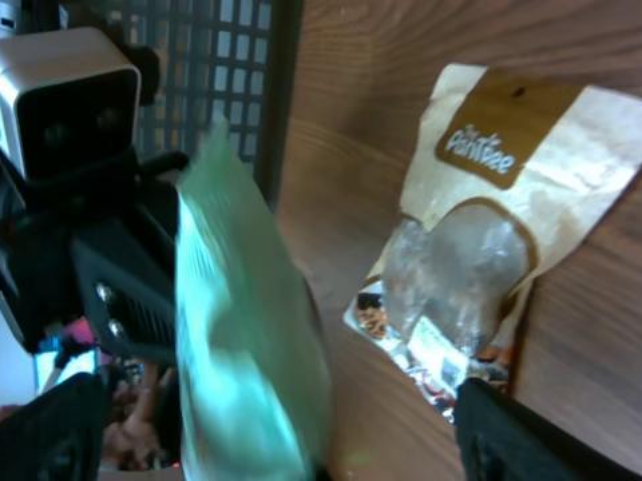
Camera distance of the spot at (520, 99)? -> 26.0 centimetres
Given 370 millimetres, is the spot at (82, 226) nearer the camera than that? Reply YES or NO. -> YES
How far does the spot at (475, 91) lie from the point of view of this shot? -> 28.8 centimetres
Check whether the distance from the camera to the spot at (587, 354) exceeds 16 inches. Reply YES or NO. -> NO
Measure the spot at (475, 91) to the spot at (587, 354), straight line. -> 17.1 centimetres
